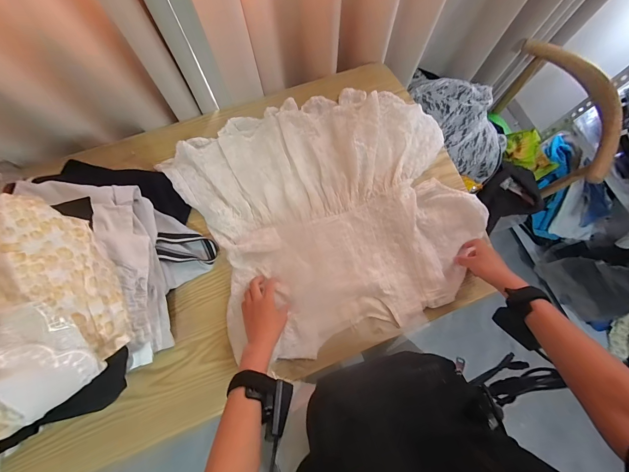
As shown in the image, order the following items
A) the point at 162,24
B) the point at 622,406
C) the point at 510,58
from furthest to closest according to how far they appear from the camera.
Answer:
the point at 510,58
the point at 162,24
the point at 622,406

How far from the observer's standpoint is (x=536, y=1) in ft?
2.44

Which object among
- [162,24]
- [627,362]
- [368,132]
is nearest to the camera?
[162,24]

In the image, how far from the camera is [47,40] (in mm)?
455

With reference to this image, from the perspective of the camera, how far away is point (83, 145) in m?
0.65

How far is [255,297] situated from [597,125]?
101.5 centimetres

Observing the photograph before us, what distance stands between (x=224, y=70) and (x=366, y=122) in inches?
11.96

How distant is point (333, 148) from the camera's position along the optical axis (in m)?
0.63

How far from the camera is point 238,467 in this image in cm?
31.2

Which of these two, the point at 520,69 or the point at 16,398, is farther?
the point at 520,69

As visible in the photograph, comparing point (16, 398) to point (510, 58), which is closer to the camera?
point (16, 398)

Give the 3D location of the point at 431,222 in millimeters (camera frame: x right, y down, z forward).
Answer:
(239, -29, 589)

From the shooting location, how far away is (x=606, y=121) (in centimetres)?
74.2

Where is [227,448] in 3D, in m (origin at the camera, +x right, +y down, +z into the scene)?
(-0.094, 0.230, 0.325)

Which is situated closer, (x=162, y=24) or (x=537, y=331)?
(x=537, y=331)

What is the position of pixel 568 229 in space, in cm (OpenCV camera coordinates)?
(98.8, -2.8, 111.7)

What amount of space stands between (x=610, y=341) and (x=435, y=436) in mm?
1282

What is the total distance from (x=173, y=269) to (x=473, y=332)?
43.63 inches

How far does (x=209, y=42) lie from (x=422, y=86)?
2.115ft

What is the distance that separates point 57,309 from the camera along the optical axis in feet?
1.03

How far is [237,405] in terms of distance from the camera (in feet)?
1.19

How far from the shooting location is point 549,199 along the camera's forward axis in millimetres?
1077

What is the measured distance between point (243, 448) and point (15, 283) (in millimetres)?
295
